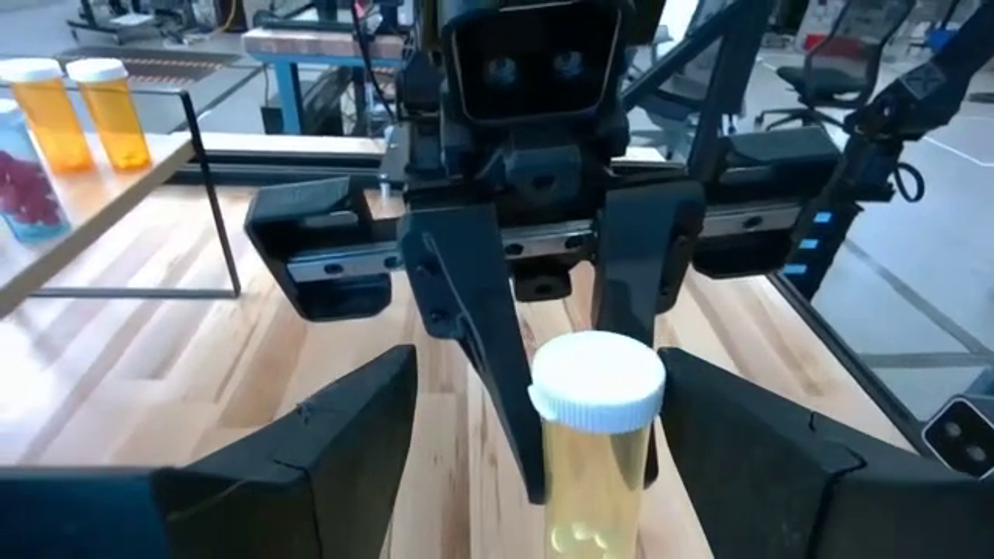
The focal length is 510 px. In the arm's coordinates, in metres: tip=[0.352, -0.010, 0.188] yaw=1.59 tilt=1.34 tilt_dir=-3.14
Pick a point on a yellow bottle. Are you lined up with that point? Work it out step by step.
Yellow bottle: pixel (98, 75)
Where the gripper would land if lowered straight down: (546, 371)
Offset right in the picture ≈ -0.244 m
Offset up in the picture ≈ 0.228 m
Picture right, in the arm's axes = (cos(yaw), sin(yaw)) = (cos(1.59), sin(1.59)) = (-0.019, 1.000)
Picture up, in the arm's axes = (-sin(yaw), cos(yaw)) = (-1.000, -0.019)
Move = offset right × picture right + offset up × picture up = -0.244 × (-0.019, 1.000) + 0.228 × (-1.000, -0.019) = (-0.223, -0.248) m
Target = tip + move = (0.352, -0.010) + (-0.223, -0.248) = (0.129, -0.258) m
Length of the move = √((-0.223)² + (-0.248)²) = 0.334 m
Lined up (within 0.02 m)? 0.334 ≥ 0.02, so no
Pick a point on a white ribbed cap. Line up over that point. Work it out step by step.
White ribbed cap: pixel (36, 72)
Where the gripper would land if lowered straight down: (546, 371)
Offset right in the picture ≈ -0.273 m
Offset up in the picture ≈ 0.222 m
Picture right, in the arm's axes = (cos(yaw), sin(yaw)) = (cos(1.59), sin(1.59)) = (-0.019, 1.000)
Picture up, in the arm's axes = (-sin(yaw), cos(yaw)) = (-1.000, -0.019)
Move = offset right × picture right + offset up × picture up = -0.273 × (-0.019, 1.000) + 0.222 × (-1.000, -0.019) = (-0.217, -0.277) m
Target = tip + move = (0.352, -0.010) + (-0.217, -0.277) = (0.135, -0.287) m
Length of the move = √((-0.217)² + (-0.277)²) = 0.352 m
Lined up before moving (within 0.02 m)? 0.352 ≥ 0.02, so no
